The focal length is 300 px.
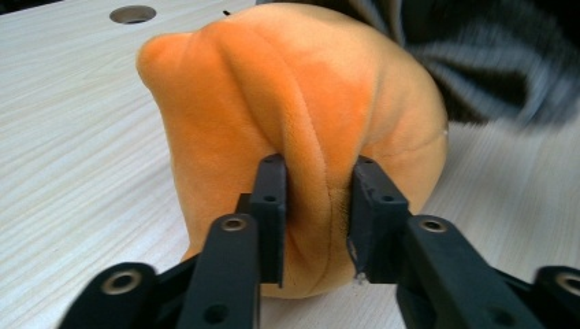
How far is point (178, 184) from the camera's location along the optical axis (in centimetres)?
12.3

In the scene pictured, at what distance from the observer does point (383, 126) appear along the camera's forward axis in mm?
110

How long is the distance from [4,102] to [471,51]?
1.034ft

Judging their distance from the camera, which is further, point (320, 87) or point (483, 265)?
point (320, 87)

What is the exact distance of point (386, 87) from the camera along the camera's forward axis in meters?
0.120

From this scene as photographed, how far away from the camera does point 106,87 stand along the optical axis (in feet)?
0.809

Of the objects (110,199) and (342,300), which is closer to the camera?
(342,300)

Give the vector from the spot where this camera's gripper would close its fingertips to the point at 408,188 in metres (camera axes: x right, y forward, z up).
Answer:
(0.038, 0.009, -0.008)

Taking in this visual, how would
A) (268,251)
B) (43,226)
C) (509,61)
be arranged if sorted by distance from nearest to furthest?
1. (268,251)
2. (509,61)
3. (43,226)

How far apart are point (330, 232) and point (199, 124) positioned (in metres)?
0.058

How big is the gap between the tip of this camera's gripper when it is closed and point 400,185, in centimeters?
3.5

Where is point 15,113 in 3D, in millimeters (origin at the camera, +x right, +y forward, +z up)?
(-203, 218, 38)

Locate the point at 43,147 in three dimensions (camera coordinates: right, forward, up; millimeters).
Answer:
(-167, 199, 12)

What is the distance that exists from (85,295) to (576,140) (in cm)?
34.0

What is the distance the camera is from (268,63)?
0.107 meters

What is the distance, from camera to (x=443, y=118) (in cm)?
13.6

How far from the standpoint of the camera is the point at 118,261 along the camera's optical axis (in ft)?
0.503

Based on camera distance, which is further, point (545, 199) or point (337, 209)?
point (545, 199)

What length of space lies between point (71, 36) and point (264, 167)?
0.322 metres

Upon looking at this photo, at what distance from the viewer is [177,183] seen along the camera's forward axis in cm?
12.4

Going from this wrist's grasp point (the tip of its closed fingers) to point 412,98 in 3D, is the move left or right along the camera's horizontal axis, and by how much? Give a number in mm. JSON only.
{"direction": "right", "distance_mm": 43}

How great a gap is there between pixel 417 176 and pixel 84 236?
0.566ft

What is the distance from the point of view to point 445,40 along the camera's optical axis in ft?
0.456

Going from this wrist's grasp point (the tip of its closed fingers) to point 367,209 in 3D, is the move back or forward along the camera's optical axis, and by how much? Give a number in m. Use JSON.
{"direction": "back", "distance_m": 0.034}

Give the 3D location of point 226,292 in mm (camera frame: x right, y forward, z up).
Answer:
(-11, 50, -22)

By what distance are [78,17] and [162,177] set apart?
263 millimetres

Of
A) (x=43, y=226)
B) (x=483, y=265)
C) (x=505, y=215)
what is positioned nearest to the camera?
(x=483, y=265)
